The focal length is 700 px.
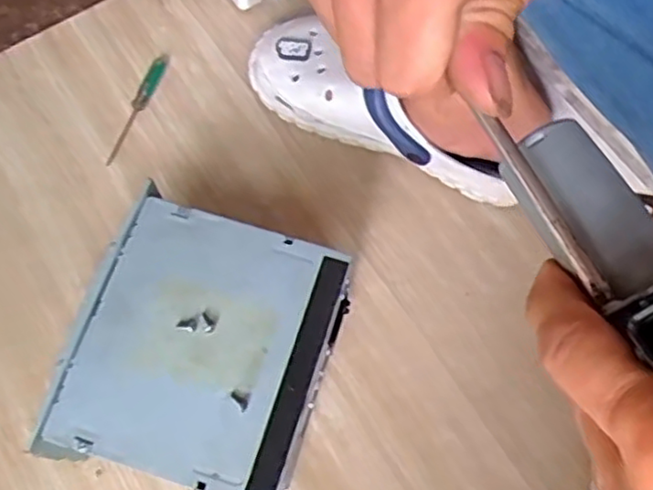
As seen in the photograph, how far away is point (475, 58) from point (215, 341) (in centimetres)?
29.4

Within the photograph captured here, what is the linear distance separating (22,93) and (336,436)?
0.388 metres

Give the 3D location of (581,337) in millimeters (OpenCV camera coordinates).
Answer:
(62, 23, 170)

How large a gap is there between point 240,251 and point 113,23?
0.270m

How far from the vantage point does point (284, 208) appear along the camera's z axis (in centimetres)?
58.7

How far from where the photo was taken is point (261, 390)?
0.439 metres

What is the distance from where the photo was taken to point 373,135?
0.561m

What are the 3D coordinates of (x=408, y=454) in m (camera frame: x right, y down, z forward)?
(0.062, 0.158, 0.524)

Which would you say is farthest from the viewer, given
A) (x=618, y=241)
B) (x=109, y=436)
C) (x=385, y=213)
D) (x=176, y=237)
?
(x=385, y=213)

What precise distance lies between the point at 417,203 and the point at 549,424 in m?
0.205

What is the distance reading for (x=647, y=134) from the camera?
37.9cm

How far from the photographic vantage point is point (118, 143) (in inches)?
23.13

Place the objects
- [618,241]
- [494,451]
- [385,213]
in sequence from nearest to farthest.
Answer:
1. [618,241]
2. [494,451]
3. [385,213]

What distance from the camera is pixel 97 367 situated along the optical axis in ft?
1.434

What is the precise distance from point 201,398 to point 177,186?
0.711ft

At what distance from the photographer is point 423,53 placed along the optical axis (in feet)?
0.647

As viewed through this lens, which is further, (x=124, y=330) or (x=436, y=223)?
(x=436, y=223)

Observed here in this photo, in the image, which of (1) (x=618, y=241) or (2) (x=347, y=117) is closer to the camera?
(1) (x=618, y=241)

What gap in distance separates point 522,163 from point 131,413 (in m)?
0.316

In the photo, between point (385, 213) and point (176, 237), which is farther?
point (385, 213)

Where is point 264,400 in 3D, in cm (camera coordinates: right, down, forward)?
(-3.9, 9.8, 43.7)

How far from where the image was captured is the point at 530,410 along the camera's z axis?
21.47 inches

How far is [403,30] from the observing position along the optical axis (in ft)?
0.644
